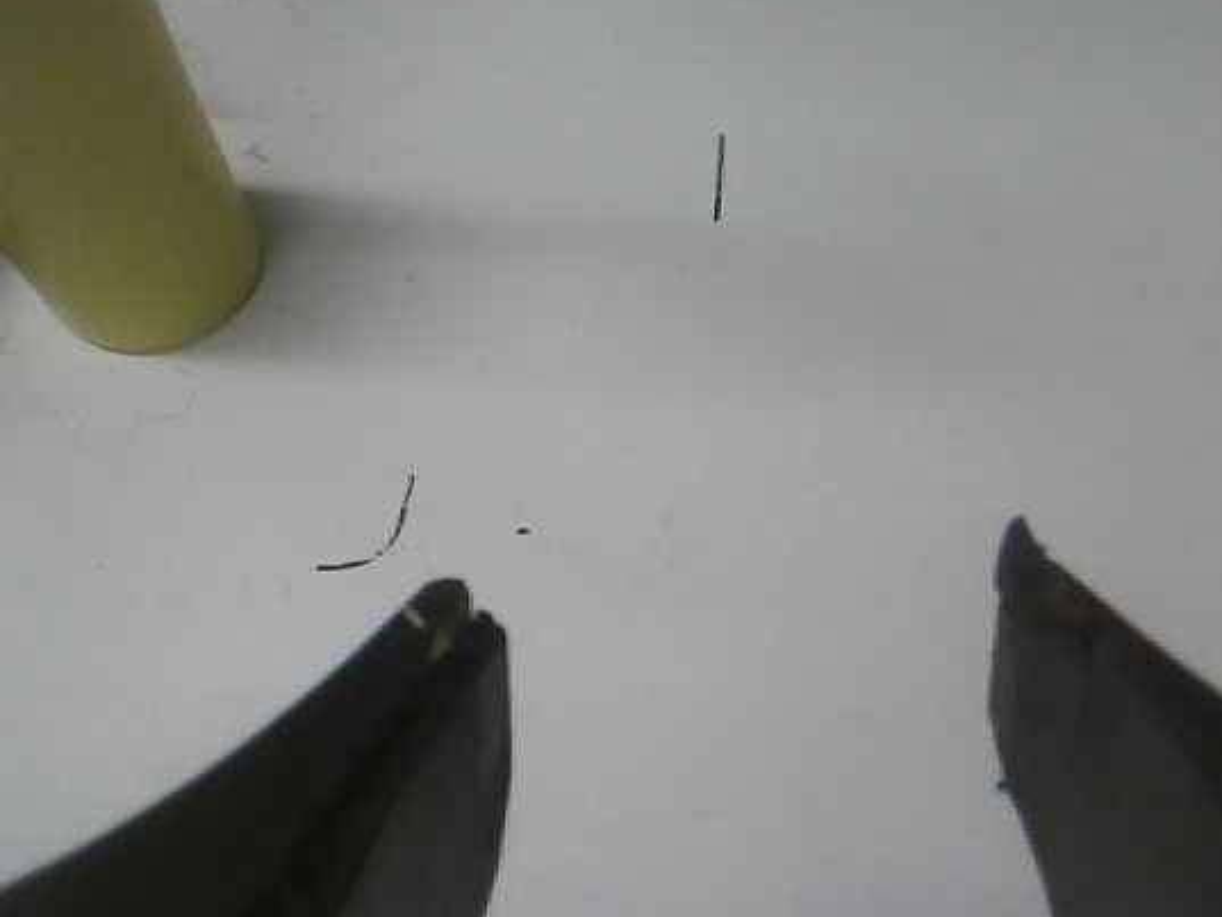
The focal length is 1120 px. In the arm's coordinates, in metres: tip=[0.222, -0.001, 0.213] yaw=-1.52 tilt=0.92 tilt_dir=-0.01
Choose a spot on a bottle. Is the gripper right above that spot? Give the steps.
Bottle: pixel (128, 230)
Where the gripper would land: (686, 887)
Offset right in the picture: about -0.150 m
Offset up in the picture: about 0.148 m
Picture right, in the arm's axes = (cos(yaw), sin(yaw)) = (cos(-1.52), sin(-1.52)) = (0.051, -0.999)
Picture up, in the arm's axes = (-sin(yaw), cos(yaw)) = (0.999, 0.051)
Move = offset right * picture right + offset up * picture up = -0.150 * (0.051, -0.999) + 0.148 * (0.999, 0.051) = (0.140, 0.157) m
Target = tip + move = (0.222, -0.001) + (0.140, 0.157) = (0.362, 0.156) m
Length of the move = sqrt(0.140^2 + 0.157^2) = 0.210 m
Lined up (within 0.02 m)? 0.210 >= 0.02, so no
